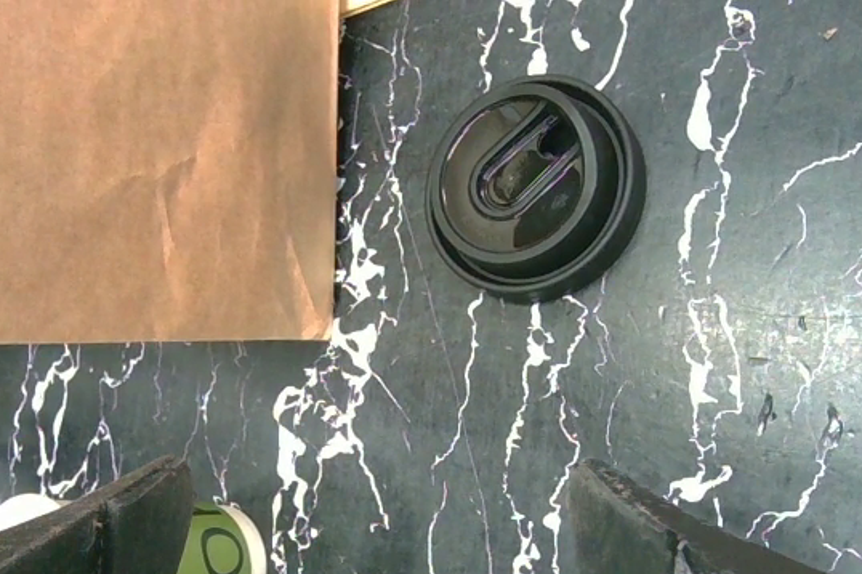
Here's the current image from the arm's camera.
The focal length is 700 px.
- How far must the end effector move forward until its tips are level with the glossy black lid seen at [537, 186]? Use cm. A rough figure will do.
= 14
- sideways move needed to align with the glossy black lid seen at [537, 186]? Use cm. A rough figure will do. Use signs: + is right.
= +6
